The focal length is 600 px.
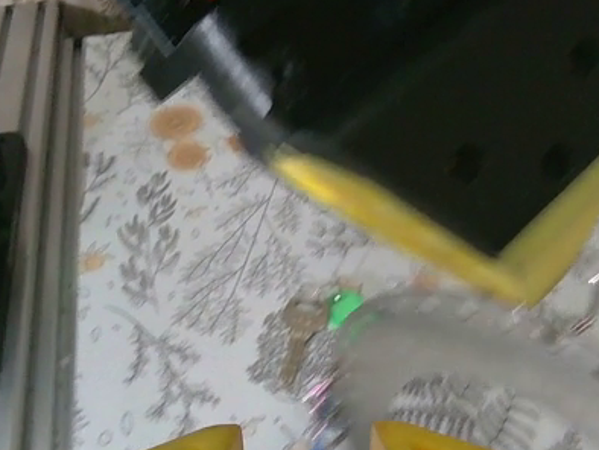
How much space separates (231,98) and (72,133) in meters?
0.398

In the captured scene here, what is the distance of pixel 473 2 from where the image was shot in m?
0.089

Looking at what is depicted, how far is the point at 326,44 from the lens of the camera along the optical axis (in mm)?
86

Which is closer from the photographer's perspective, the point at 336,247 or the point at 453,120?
the point at 453,120

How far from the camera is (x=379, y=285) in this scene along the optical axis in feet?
1.106

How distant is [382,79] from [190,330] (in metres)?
0.255

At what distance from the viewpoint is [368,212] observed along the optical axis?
0.089 meters

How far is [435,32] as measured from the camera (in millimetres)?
87

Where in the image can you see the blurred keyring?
[496, 356]

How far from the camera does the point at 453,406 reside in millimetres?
287

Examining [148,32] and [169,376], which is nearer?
[148,32]

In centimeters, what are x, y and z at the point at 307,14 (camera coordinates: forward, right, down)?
(8.4, 0.1, -3.0)

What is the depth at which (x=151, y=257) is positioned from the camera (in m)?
0.352

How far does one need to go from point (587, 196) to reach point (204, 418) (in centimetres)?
22.8

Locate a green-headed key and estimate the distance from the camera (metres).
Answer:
[342,307], 0.325 metres

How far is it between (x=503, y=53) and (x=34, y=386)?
28.9 cm

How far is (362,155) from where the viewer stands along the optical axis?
3.26 inches

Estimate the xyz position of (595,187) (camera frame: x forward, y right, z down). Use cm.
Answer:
(10.0, 5.0, -0.6)

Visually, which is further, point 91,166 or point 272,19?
point 91,166
